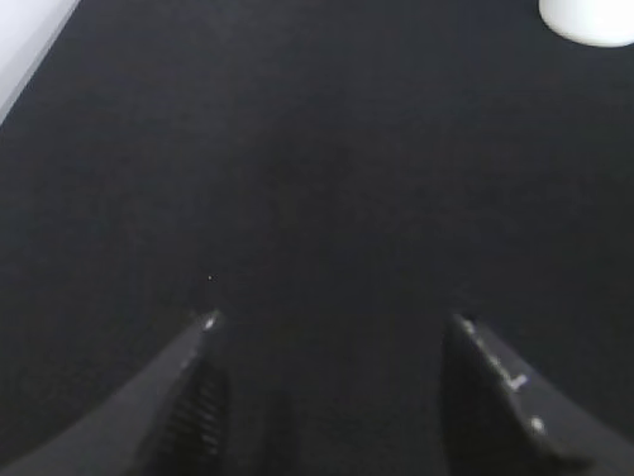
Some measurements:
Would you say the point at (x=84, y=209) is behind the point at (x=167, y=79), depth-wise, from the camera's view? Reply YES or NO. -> NO
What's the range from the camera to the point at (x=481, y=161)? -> About 397 millimeters
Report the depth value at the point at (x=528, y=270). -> About 344 millimeters
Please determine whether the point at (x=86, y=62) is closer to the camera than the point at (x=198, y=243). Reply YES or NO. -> NO
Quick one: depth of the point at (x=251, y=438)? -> About 291 millimeters
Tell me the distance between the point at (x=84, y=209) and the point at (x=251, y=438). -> About 178 millimeters
